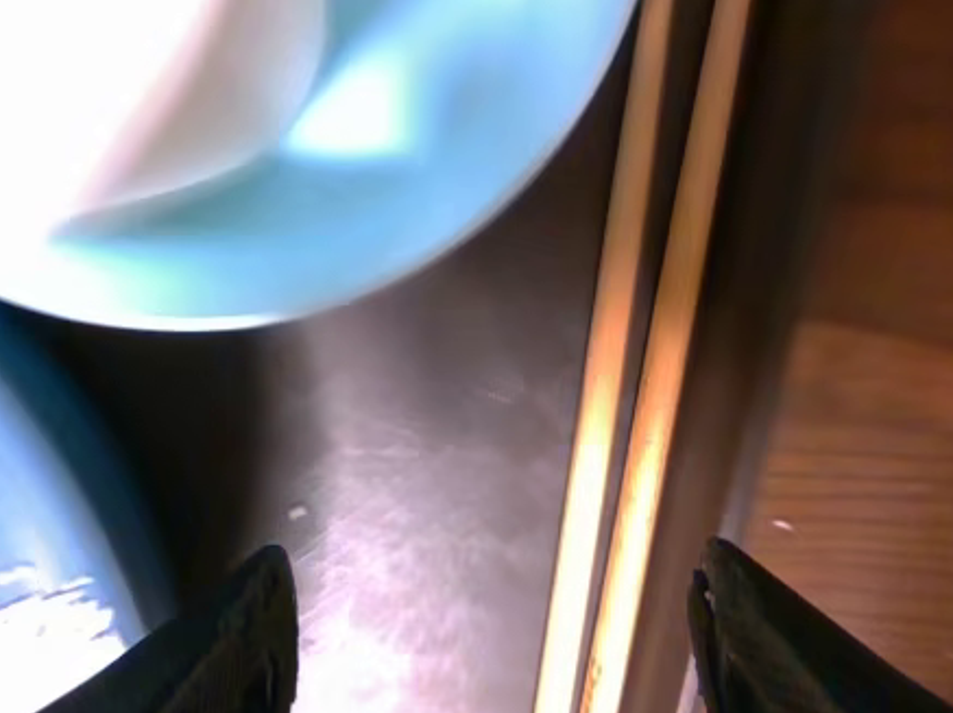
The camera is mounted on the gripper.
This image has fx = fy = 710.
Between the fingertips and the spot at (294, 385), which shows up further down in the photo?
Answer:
the fingertips
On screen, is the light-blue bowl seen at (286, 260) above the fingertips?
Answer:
yes
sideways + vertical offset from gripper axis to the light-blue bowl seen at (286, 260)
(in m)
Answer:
left 0.027 metres; up 0.041 metres
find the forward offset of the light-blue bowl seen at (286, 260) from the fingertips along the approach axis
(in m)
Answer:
0.023 metres
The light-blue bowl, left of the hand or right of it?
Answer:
left
